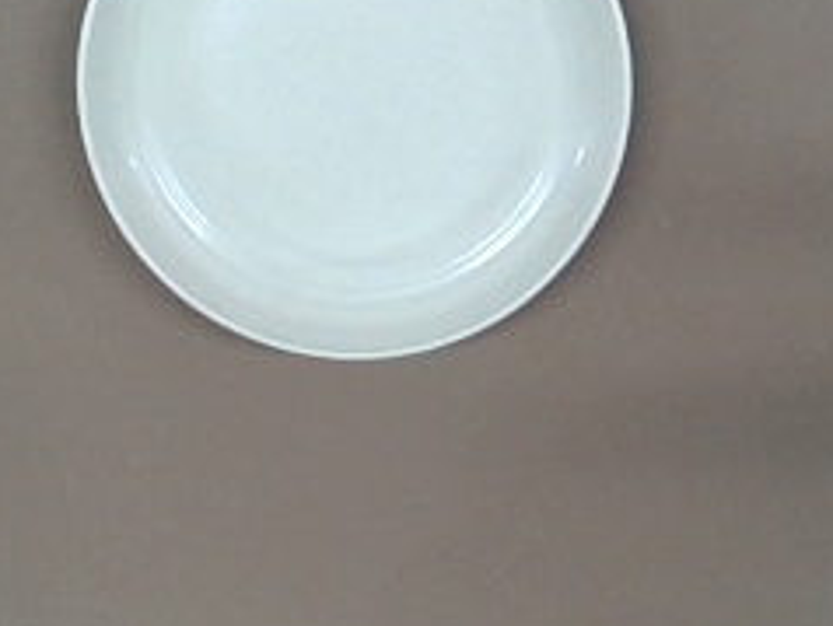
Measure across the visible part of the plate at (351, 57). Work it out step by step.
True size ≈ 19.7 cm
Edges: (78, 83), (628, 83)
Size in pixels = 628 − 78 = 550 px
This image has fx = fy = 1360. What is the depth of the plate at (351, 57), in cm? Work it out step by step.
Depth = focal length × true size ÷ size in pixels = 1360 × 19.7 ÷ 550 = 48.7 cm
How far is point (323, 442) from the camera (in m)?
0.550
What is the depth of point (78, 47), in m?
0.478
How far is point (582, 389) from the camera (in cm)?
54.4
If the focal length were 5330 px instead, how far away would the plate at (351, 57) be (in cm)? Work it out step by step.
Depth = focal length × true size ÷ size in pixels = 5330 × 19.7 ÷ 550 = 190.9 cm
